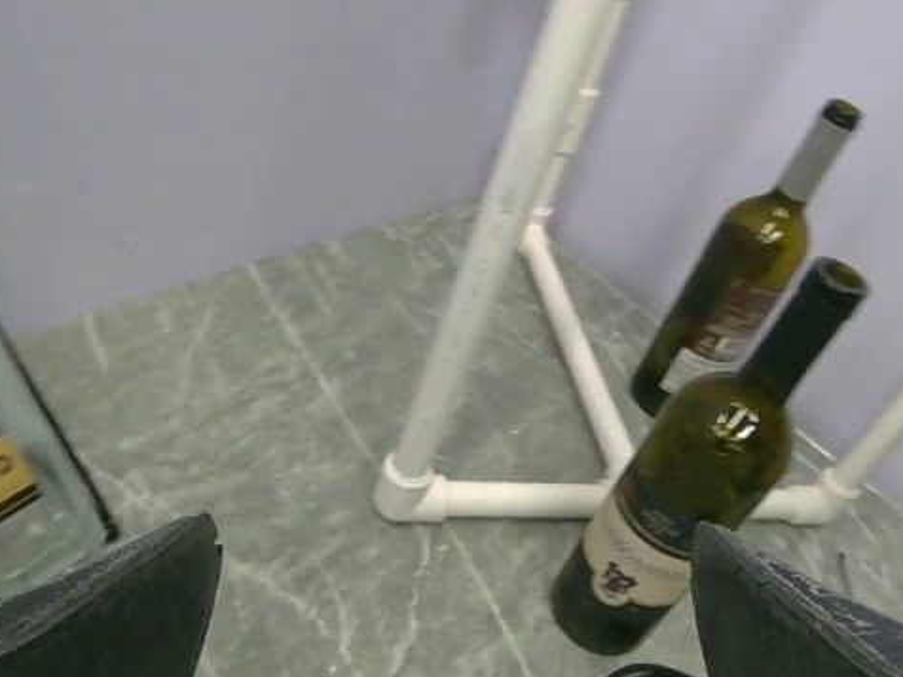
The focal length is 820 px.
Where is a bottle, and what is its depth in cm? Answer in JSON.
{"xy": [752, 256], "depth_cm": 62.3}
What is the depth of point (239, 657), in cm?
47.0
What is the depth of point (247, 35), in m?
0.572
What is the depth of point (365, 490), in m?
0.581
